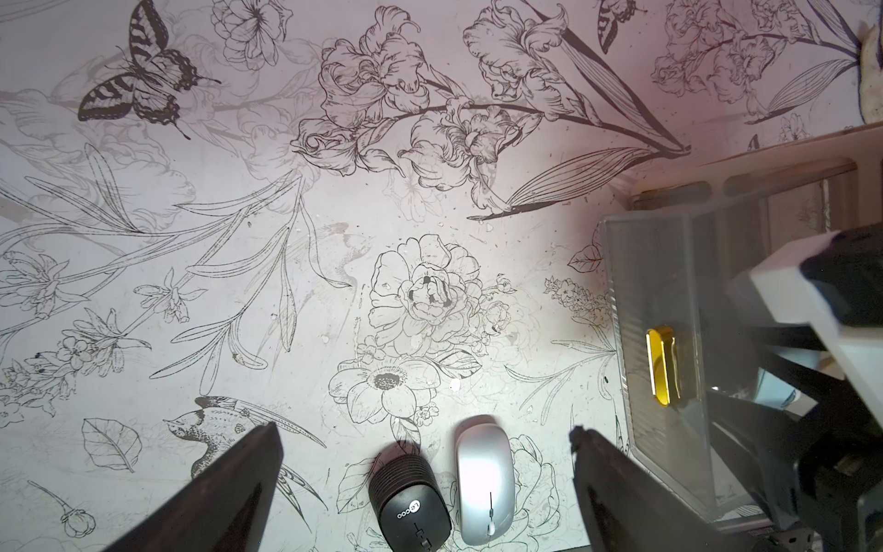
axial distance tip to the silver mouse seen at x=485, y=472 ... 0.11 m
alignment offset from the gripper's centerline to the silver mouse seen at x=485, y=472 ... right 0.05 m, down 0.20 m
